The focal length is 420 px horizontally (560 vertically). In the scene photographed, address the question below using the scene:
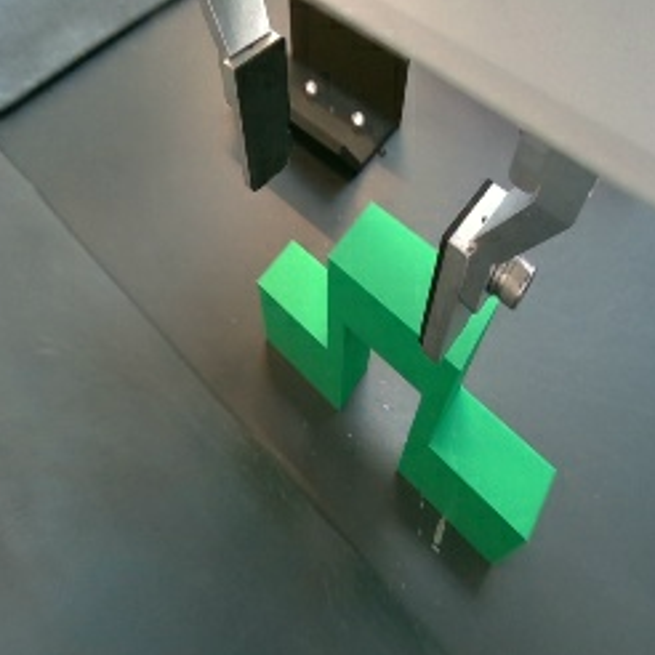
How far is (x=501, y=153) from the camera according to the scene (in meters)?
0.341

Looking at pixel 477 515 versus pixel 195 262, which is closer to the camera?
pixel 477 515

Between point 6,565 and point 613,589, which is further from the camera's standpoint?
point 613,589

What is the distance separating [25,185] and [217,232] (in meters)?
0.149

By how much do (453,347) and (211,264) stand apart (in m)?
0.195

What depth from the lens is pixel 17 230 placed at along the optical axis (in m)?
0.256

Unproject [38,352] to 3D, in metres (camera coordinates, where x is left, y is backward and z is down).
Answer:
(0.136, -0.193, 0.009)

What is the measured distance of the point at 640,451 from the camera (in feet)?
0.784

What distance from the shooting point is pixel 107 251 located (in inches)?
11.68

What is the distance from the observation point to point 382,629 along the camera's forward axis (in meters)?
0.179

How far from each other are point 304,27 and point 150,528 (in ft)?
1.070

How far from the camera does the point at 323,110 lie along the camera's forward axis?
0.351 meters

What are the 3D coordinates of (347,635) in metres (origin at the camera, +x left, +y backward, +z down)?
(-0.008, -0.169, 0.095)

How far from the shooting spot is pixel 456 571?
213 millimetres

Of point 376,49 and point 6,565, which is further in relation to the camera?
point 376,49

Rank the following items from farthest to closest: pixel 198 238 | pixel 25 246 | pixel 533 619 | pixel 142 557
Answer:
pixel 198 238 → pixel 25 246 → pixel 533 619 → pixel 142 557

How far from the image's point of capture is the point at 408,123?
35.5 cm

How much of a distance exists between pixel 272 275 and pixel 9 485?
0.136 metres

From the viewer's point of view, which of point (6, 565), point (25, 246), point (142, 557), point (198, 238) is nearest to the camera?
point (6, 565)

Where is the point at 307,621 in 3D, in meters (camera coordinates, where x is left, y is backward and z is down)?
(0.008, -0.164, 0.088)

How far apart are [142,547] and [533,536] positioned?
0.192 metres

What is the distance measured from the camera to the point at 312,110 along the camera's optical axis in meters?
0.351

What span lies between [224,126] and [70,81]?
15.9cm
